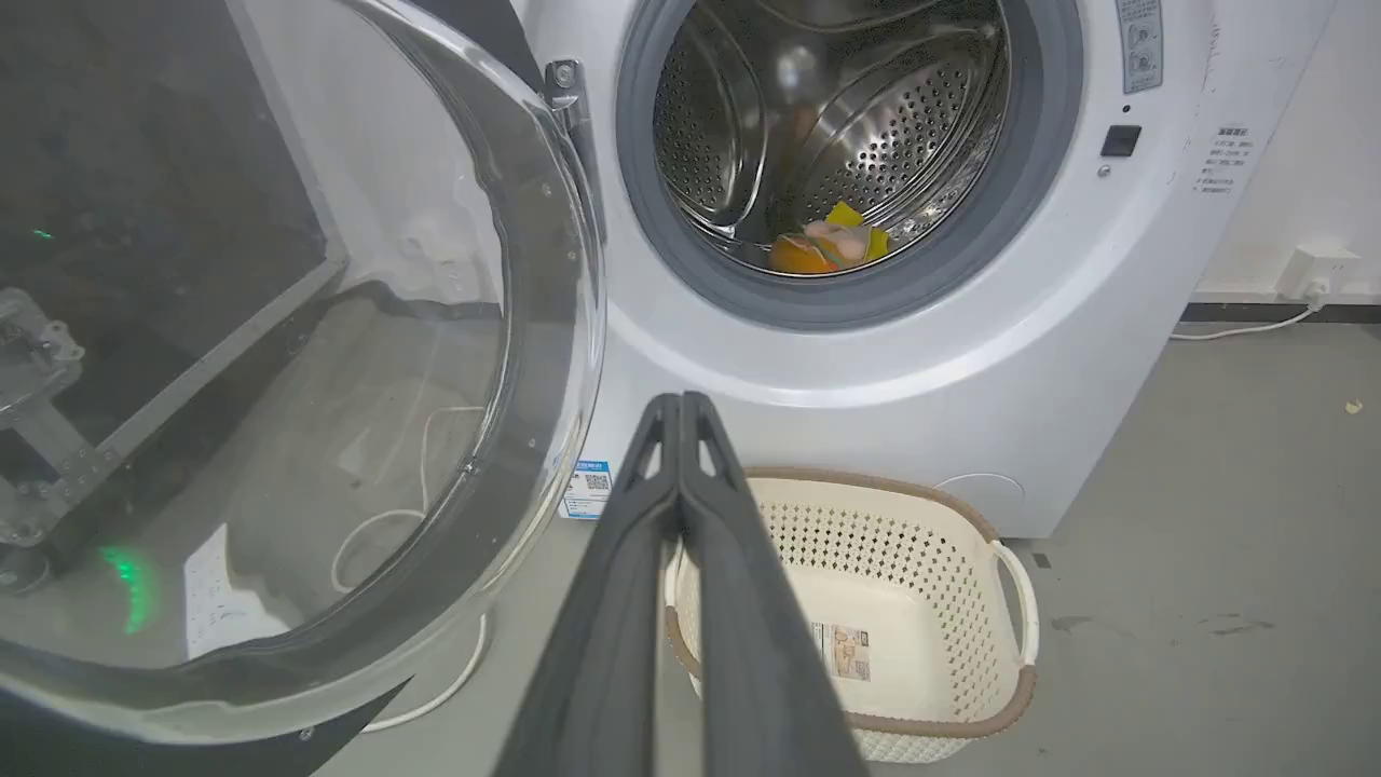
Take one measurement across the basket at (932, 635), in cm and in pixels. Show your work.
Actual size ≈ 24.8 cm
Edges: (866, 477), (975, 738)
Apparent size = √((975 - 866)² + (738 - 477)²) = 283 px
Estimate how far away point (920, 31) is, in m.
0.617
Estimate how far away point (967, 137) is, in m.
0.619
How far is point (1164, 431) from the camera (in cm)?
78.8
